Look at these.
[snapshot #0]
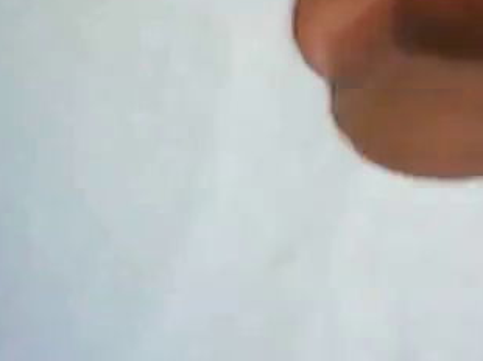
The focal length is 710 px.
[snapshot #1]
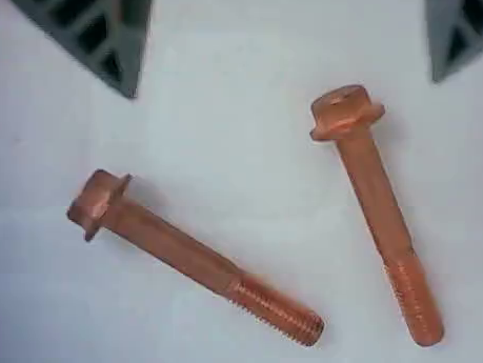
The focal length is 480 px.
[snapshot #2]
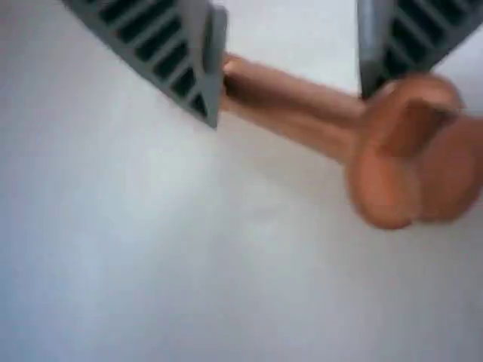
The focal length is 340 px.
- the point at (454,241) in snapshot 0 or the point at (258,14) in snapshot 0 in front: point at (258,14) in snapshot 0
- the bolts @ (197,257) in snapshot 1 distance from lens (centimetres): 25
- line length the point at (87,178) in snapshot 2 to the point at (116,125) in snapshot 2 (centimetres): 2
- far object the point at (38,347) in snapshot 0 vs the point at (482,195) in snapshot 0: point at (38,347) in snapshot 0
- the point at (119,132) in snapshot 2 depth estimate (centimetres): 10
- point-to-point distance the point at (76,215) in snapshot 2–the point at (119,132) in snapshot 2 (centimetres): 3
